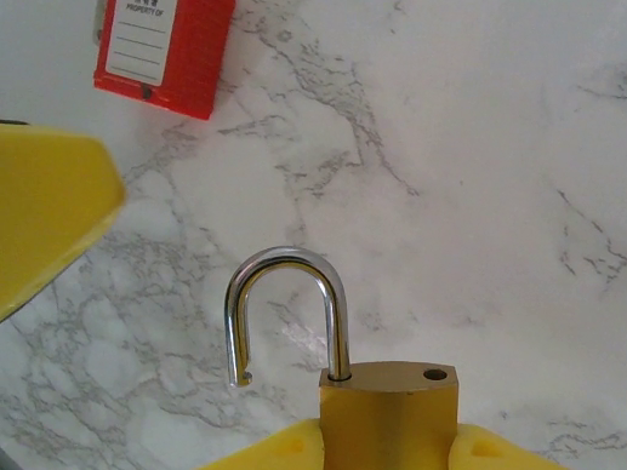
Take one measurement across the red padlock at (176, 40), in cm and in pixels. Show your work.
Actual size ≈ 4.2 cm
Edges: (101, 25), (224, 50)
Apparent size = sqrt((224 - 101)^2 + (50 - 25)^2) = 126 px
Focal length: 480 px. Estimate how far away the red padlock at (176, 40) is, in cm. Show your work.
Distance from the camera = focal length * actual size / apparent size = 480 * 4.2 / 126 = 16.0 cm
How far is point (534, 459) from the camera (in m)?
0.076
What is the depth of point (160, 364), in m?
0.195
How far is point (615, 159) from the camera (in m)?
0.127
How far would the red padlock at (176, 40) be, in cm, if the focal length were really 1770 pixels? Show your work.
Distance from the camera = focal length * actual size / apparent size = 1770 * 4.2 / 126 = 59.0 cm
